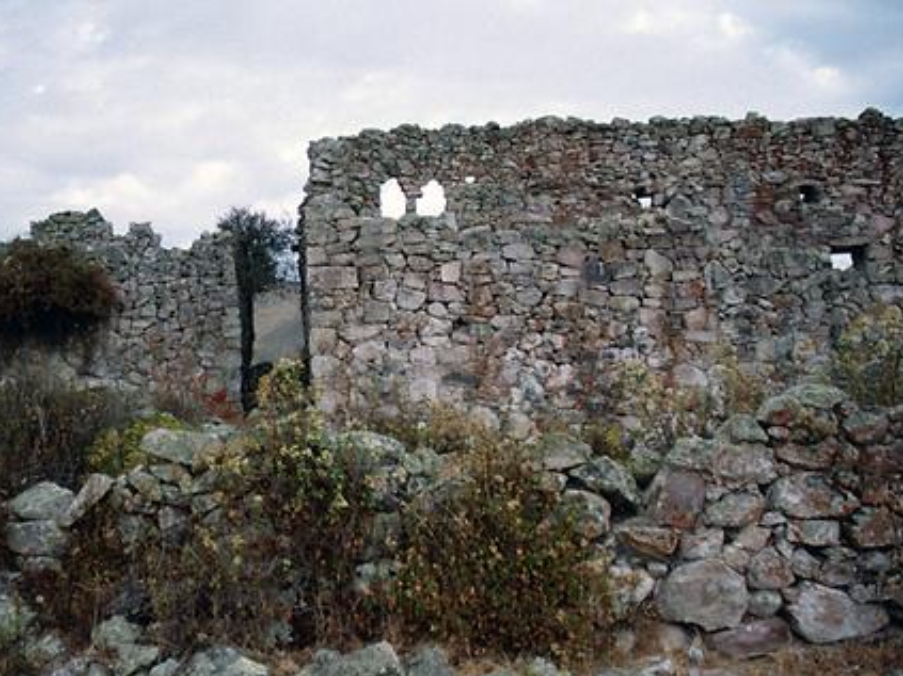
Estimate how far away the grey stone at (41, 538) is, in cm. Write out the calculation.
Endpoints: (6, 537), (68, 536)
Real span ≈ 39.1 cm
Span in the image = √((68 - 6)² + (537 - 536)²) = 62 px
Focal length ≈ 810 px
Distance = focal length × real span / span in the image = 810 × 39.1 / 62 = 510.8 cm
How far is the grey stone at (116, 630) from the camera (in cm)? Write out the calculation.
Endpoints: (92, 641), (140, 628)
Real span ≈ 28.8 cm
Span in the image = √((140 - 92)² + (641 - 628)²) = 50 px
Distance = focal length × real span / span in the image = 810 × 28.8 / 50 = 466.6 cm
